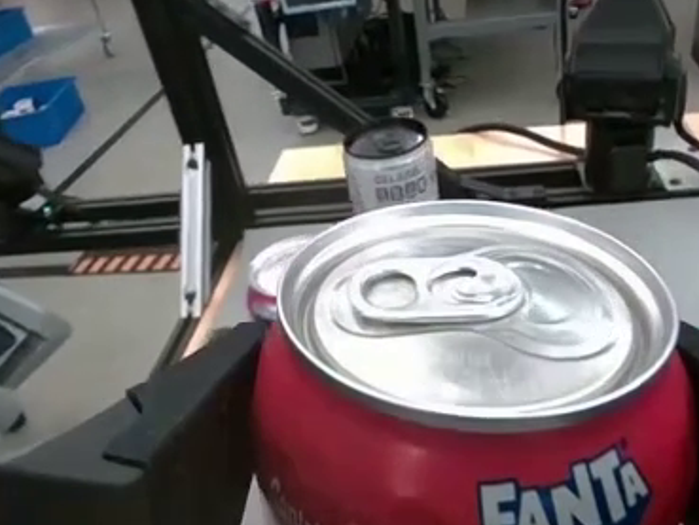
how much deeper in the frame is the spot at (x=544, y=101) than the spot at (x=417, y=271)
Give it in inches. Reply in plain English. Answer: 98.7 in, approximately.
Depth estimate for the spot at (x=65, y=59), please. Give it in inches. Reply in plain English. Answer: Its depth is about 170.0 in.
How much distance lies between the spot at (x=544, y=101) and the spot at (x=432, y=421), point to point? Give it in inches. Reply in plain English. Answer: roughly 108.5 in
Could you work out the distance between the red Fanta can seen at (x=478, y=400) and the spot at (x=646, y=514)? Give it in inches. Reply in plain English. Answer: Somewhere around 0.9 in.
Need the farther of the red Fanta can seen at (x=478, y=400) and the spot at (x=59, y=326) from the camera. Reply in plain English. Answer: I'd go with the spot at (x=59, y=326).
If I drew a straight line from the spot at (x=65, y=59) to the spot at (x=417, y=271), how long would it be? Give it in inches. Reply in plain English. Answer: Close to 193.0 in.
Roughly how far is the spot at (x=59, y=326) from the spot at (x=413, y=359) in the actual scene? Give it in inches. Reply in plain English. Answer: Just about 47.8 in.
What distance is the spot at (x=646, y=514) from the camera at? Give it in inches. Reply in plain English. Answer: About 2.7 in.
